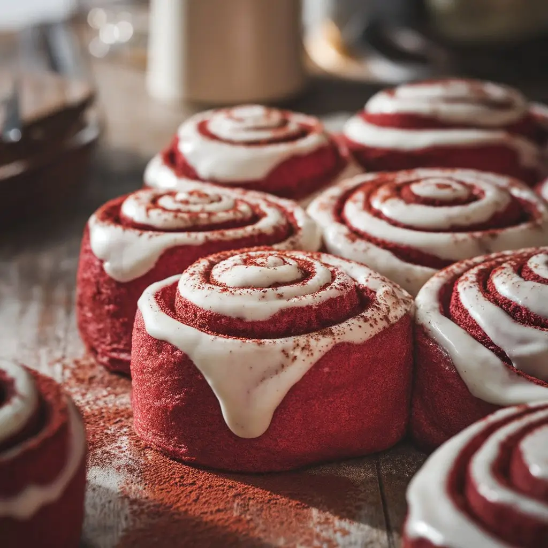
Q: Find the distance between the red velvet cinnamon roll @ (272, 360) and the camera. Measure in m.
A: 0.37 metres or so.
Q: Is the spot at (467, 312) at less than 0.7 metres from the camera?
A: yes
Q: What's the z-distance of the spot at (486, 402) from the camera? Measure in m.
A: 0.38 metres or so.
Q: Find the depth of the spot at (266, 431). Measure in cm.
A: Somewhere near 38 centimetres.
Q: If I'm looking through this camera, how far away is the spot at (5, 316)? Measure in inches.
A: 20 inches, roughly.
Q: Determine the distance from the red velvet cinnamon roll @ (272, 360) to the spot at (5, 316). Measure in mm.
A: About 165 millimetres, straight-line.
